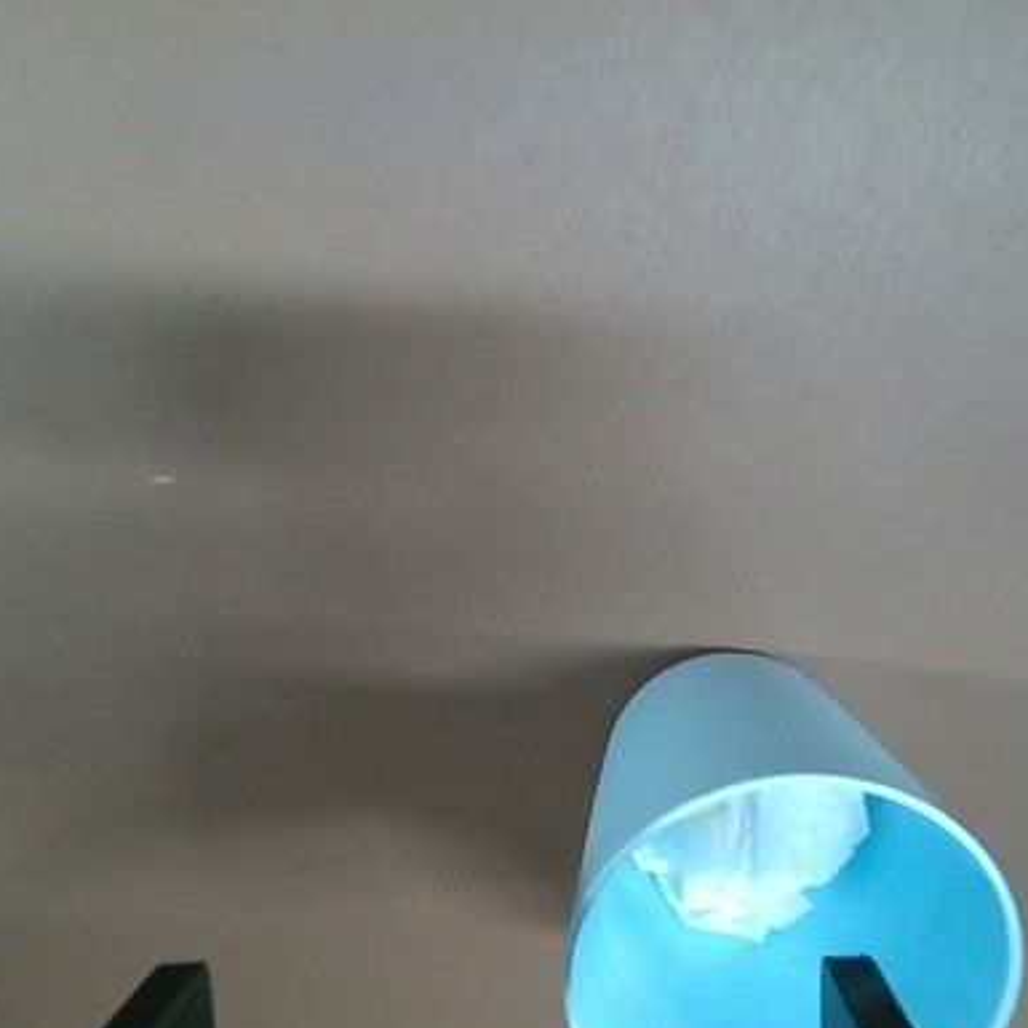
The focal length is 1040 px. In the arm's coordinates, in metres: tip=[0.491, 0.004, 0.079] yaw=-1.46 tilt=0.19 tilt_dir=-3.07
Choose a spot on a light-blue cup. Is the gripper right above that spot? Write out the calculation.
Light-blue cup: at (692, 1021)
Going straight down, the gripper lands at: (542, 738)
Error right in the picture ~ 0.031 m
Error up in the picture ~ -0.037 m
Picture right, in the arm's axes = (cos(yaw), sin(yaw)) = (cos(-1.46), sin(-1.46)) = (0.111, -0.994)
Picture up, in the arm's axes = (-sin(yaw), cos(yaw)) = (0.994, 0.111)
Move = error right * picture right + error up * picture up = 0.031 * (0.111, -0.994) + (-0.037) * (0.994, 0.111) = (-0.033, -0.035) m
Goal = tip + move = (0.491, 0.004) + (-0.033, -0.035) = (0.458, -0.031) m
Length of the move = sqrt((-0.033)**2 + (-0.035)**2) = 0.048 m
Lined up (within 0.02 m)? 0.048 >= 0.02, so no
